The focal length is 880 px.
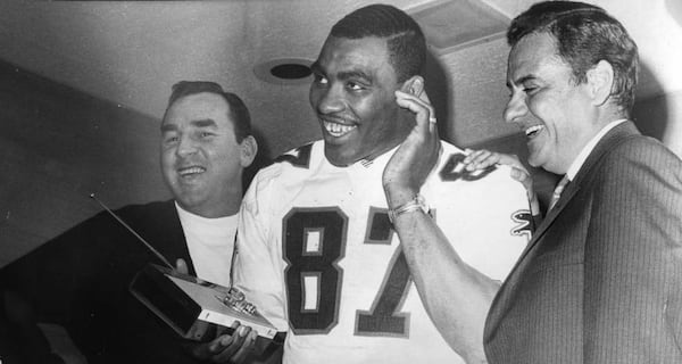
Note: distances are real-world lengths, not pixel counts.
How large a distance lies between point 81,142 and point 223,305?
2.43 feet

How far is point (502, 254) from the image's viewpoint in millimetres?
2221

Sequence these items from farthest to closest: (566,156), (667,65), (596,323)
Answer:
(667,65) > (566,156) > (596,323)

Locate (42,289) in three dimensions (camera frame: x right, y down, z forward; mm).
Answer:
(-885, 319, 2598)

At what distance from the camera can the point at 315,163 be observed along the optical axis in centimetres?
247

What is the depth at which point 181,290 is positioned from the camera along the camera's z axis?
2334mm

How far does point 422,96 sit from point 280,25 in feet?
1.86

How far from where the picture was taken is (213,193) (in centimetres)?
260

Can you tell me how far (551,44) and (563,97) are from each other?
13 cm

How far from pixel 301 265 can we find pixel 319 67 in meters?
0.57

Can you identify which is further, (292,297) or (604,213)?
(292,297)

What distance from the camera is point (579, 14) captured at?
2100 millimetres

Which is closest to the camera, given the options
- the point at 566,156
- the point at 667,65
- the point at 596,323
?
the point at 596,323

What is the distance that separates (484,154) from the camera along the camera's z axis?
233 centimetres

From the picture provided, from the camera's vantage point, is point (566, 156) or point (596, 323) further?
point (566, 156)

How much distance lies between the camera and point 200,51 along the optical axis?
2725mm

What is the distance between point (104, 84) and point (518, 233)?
1.36 meters

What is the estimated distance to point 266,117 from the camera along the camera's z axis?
263 centimetres

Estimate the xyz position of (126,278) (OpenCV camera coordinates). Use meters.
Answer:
(-0.62, 0.28, 2.55)

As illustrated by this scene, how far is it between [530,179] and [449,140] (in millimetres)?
245

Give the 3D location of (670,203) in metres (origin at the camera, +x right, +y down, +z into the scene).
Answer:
(0.60, 0.04, 1.59)

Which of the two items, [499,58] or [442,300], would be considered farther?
[499,58]

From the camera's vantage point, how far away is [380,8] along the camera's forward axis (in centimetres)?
252
